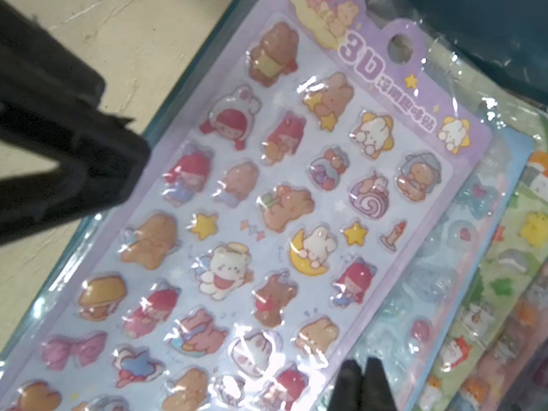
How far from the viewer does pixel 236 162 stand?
14.1cm

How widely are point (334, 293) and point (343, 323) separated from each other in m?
0.01

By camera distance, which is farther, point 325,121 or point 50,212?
point 325,121

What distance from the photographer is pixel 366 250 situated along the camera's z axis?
0.486 ft

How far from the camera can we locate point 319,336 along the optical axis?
0.15 meters

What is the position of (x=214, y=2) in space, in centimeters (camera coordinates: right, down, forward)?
(-2.9, -9.9, 21.3)

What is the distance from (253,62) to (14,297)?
0.597ft

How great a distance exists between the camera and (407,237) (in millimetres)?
146

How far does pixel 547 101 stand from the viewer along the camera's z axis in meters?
0.14

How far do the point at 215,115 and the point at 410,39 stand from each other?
0.07m

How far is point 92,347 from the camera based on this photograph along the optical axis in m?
0.15

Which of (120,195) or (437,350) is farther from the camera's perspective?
(437,350)

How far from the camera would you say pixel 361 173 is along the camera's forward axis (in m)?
0.14

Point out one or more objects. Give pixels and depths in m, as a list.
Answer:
- lilac sheet (258, 241): 0.149 m

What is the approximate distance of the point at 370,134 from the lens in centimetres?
14.1

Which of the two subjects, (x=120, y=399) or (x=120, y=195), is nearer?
(x=120, y=195)

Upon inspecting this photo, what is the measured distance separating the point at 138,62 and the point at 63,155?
0.511ft

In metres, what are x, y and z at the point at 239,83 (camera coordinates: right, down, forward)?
(-0.010, -0.037, 0.133)
